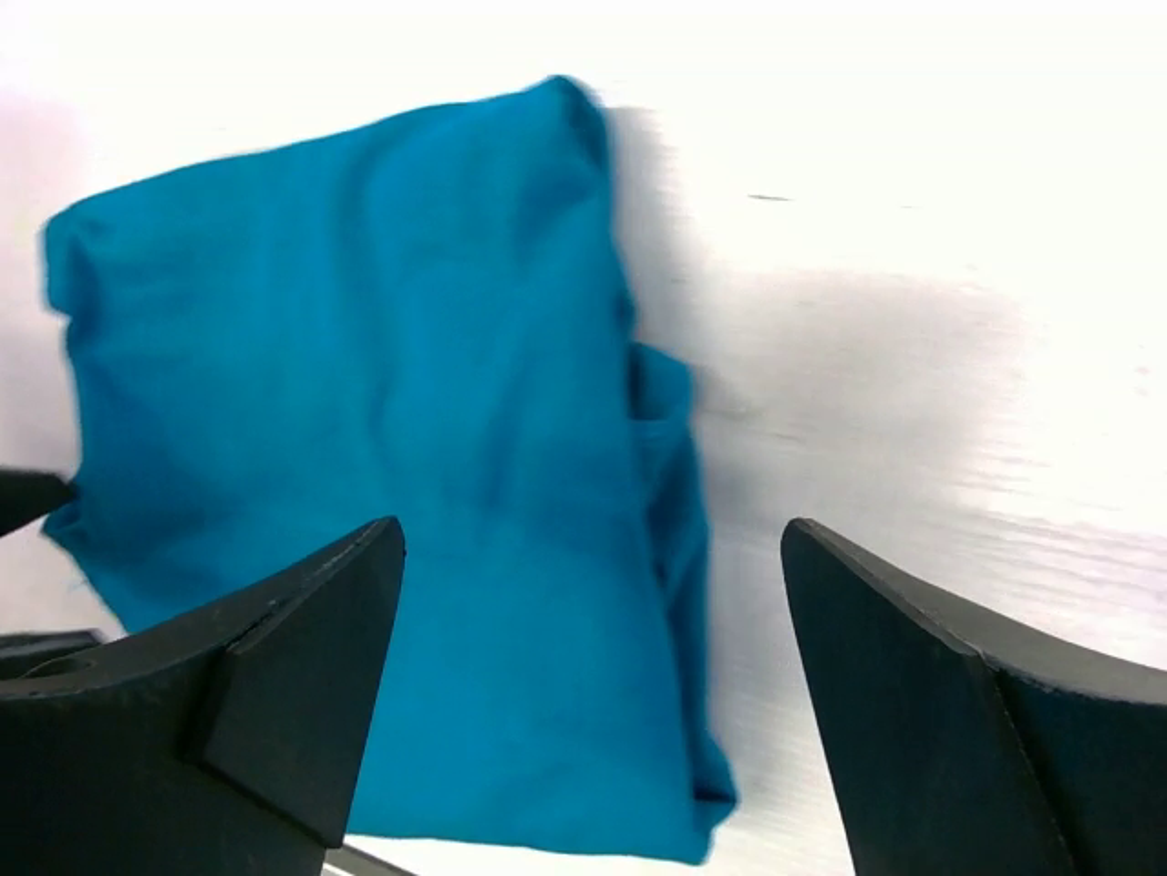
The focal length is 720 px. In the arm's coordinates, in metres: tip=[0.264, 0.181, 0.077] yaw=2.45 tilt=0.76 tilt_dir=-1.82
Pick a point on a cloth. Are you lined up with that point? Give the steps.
Cloth: at (593, 530)
Going straight down, the gripper lands at: (664, 480)
Gap right in the picture ~ -0.023 m
Gap up in the picture ~ -0.019 m
Picture right, in the arm's axes = (cos(yaw), sin(yaw)) = (cos(2.45), sin(2.45)) = (-0.770, 0.638)
Picture up, in the arm's axes = (-sin(yaw), cos(yaw)) = (-0.638, -0.770)
Move = gap right * picture right + gap up * picture up = -0.023 * (-0.770, 0.638) + (-0.019) * (-0.638, -0.770) = (0.030, 0.000) m
Target = tip + move = (0.264, 0.181) + (0.030, 0.000) = (0.294, 0.181) m
Distance to move = sqrt(0.030**2 + 0.000**2) = 0.030 m
Lined up (within 0.02 m)? 0.030 >= 0.02, so no
